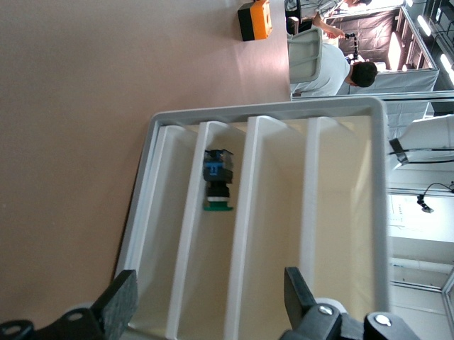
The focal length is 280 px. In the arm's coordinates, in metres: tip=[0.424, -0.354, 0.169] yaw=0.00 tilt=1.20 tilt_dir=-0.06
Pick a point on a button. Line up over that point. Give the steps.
Button: at (216, 181)
Where the gripper would land: (19, 239)
Error right in the picture ~ 0.174 m
Error up in the picture ~ 0.025 m
Picture right, in the arm's axes = (cos(yaw), sin(yaw)) = (cos(0.00), sin(0.00)) = (1.000, 0.000)
Picture up, in the arm's axes = (-sin(yaw), cos(yaw)) = (0.000, 1.000)
Move = error right * picture right + error up * picture up = 0.174 * (1.000, 0.000) + 0.025 * (0.000, 1.000) = (0.174, 0.025) m
Target = tip + move = (0.424, -0.354) + (0.174, 0.025) = (0.598, -0.329) m
Distance to move = sqrt(0.174**2 + 0.025**2) = 0.176 m
Lined up to begin with (within 0.02 m)? 0.176 >= 0.02, so no
